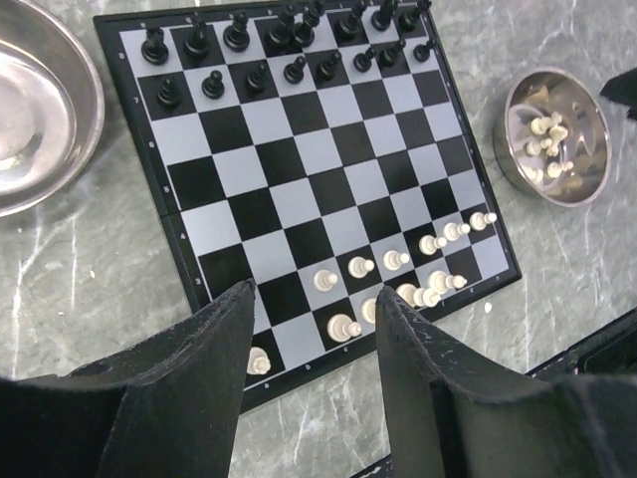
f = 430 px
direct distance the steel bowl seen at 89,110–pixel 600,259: 49.6 cm.
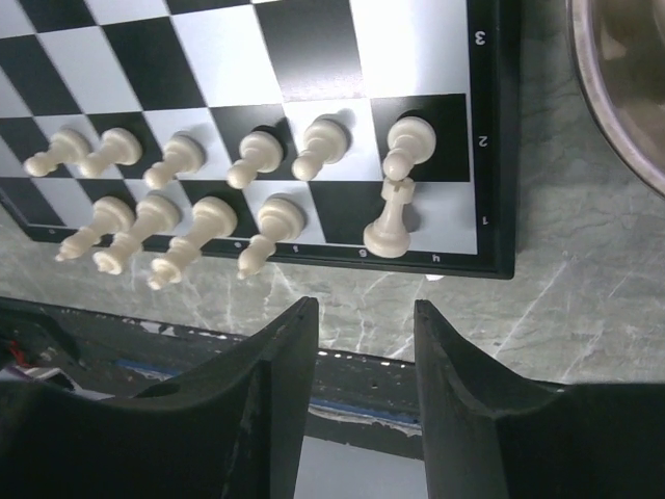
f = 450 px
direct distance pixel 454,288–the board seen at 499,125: 9.6 cm.
